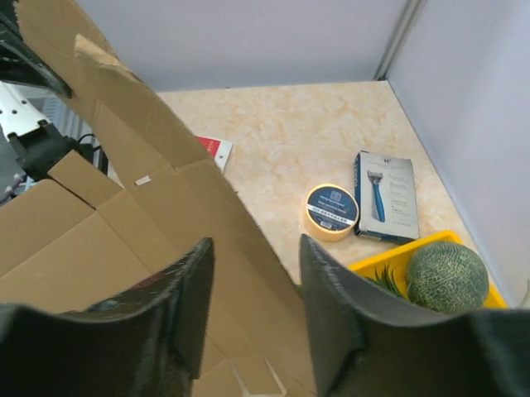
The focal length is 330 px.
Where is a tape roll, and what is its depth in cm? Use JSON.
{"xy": [330, 207], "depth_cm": 60.8}
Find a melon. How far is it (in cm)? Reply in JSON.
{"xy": [445, 275], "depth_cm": 47.7}
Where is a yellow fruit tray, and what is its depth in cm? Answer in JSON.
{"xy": [396, 258], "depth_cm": 54.9}
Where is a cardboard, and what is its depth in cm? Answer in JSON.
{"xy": [84, 237], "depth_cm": 33.0}
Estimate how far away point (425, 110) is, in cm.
76.3
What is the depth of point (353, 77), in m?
0.92
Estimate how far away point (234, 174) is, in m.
0.67
